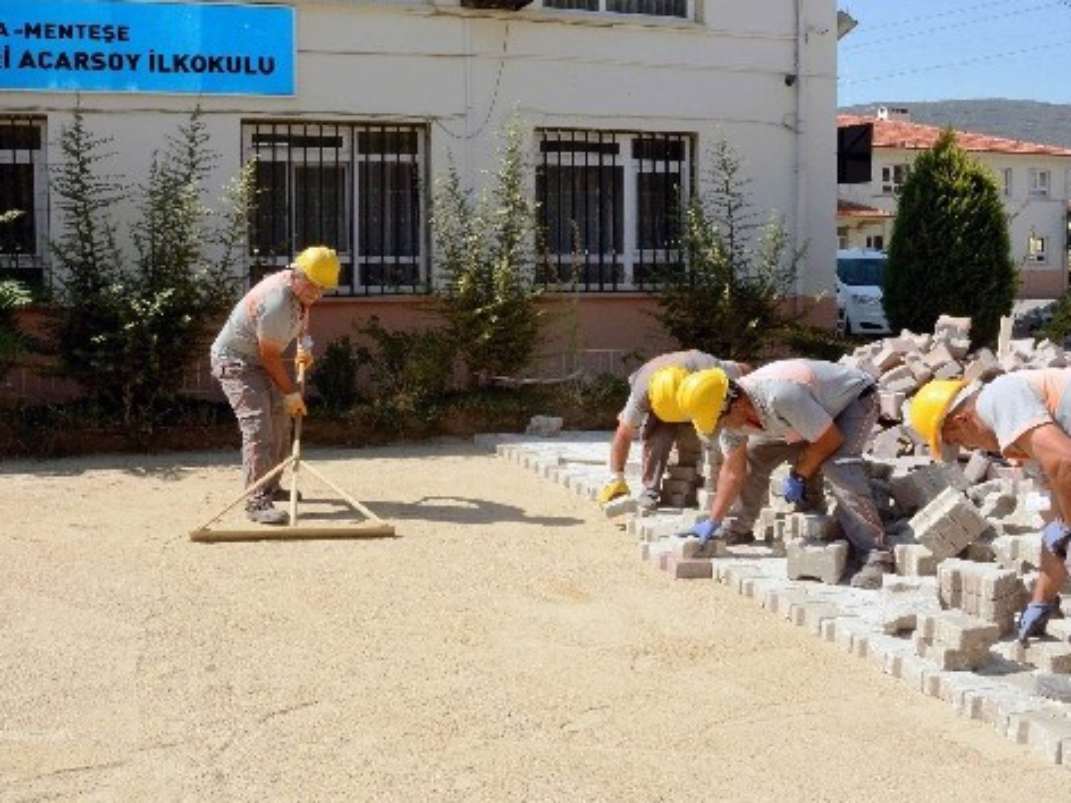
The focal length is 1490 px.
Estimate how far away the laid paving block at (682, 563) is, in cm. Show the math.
Opposite edges: (661, 562), (712, 571)
Real size ~ 27.4 cm
Size in the image = sqrt((712 - 661)**2 + (571 - 562)**2) = 52 px
Depth = focal length * real size / size in the image = 1490 * 27.4 / 52 = 785.1 cm
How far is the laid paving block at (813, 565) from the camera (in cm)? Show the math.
Opposite edges: (786, 562), (848, 562)
Real size ~ 31.3 cm
Size in the image = 848 - 786 = 62 px
Depth = focal length * real size / size in the image = 1490 * 31.3 / 62 = 752.2 cm
